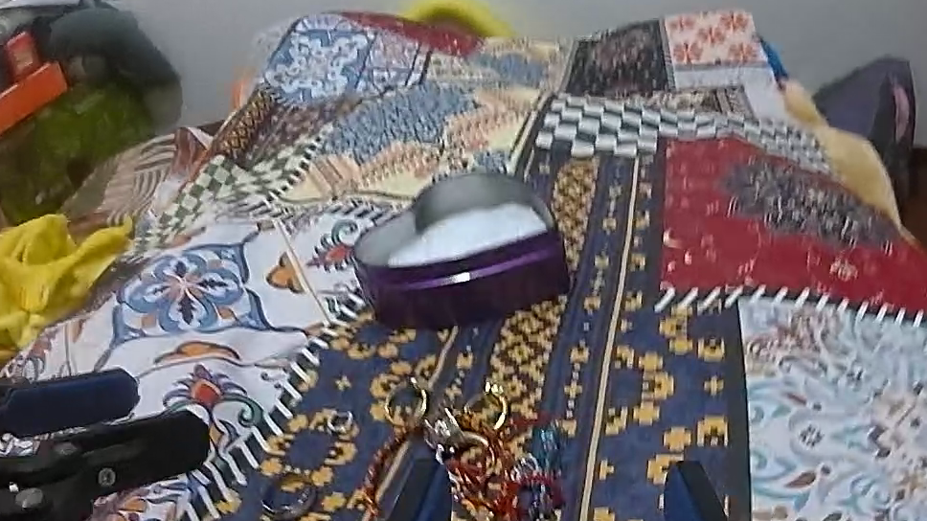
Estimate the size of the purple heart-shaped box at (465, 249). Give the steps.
Actual span ≈ 9.5 cm
Edges: (360, 285), (553, 220)
Span in the image = √((553 - 360)² + (285 - 220)²) = 204 px
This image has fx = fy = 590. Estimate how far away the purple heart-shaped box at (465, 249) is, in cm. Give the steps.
Depth = focal length · actual span / span in the image = 590 · 9.5 / 204 = 27.5 cm
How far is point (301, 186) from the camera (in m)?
0.396
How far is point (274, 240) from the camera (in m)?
0.344
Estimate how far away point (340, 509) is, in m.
0.189
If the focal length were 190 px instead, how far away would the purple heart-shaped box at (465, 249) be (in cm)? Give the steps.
Depth = focal length · actual span / span in the image = 190 · 9.5 / 204 = 8.8 cm
